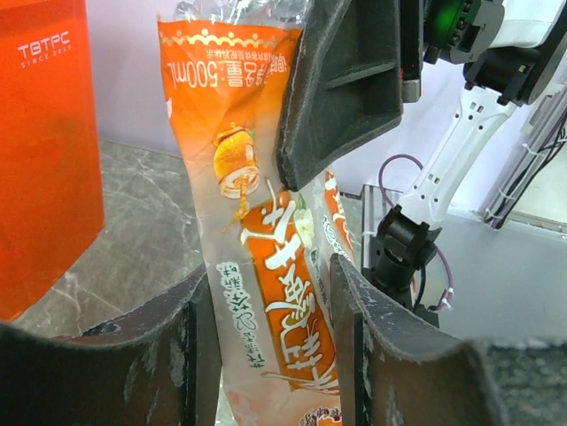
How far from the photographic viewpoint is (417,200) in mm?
547

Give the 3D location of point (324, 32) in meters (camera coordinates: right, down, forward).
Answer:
(0.012, -0.053, 0.113)

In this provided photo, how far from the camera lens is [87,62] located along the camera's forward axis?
0.49 m

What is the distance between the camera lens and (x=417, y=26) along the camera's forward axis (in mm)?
158

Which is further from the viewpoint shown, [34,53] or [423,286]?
[423,286]

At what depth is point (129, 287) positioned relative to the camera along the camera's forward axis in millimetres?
569

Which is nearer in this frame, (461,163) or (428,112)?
(461,163)

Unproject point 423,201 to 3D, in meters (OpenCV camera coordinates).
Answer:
(0.202, -0.017, 0.542)

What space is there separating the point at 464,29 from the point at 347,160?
607mm

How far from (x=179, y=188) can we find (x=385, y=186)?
0.46 metres

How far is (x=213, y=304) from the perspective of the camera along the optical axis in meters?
0.12

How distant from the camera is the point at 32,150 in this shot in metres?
0.44

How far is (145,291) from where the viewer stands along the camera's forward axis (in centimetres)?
56.5

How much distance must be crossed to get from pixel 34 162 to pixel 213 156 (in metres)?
0.43

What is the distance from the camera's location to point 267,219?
0.11 m

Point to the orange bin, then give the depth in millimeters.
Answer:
(3, 160), 401 millimeters

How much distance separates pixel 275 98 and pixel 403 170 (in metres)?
0.78

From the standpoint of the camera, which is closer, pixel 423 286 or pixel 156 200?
pixel 423 286

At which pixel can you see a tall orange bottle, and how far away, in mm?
[225,106], 103 mm
